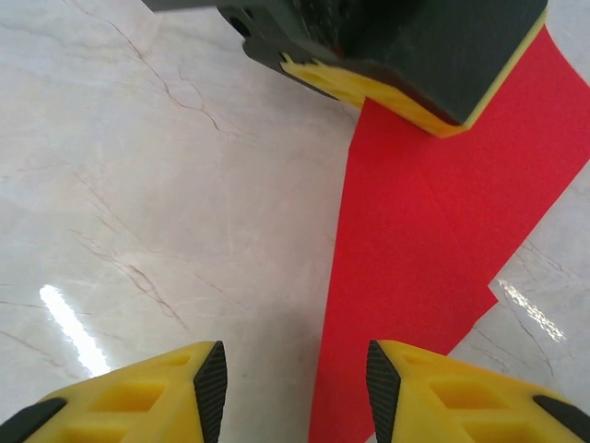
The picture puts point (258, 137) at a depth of 6.1 inches.
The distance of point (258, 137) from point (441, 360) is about 4.4 inches.
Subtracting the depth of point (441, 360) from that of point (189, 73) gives 3.4 inches.
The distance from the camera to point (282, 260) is 5.5 inches.
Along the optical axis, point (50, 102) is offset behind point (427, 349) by 0.9 inches.
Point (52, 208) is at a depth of 5.6 inches.
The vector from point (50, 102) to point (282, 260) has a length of 4.8 inches.
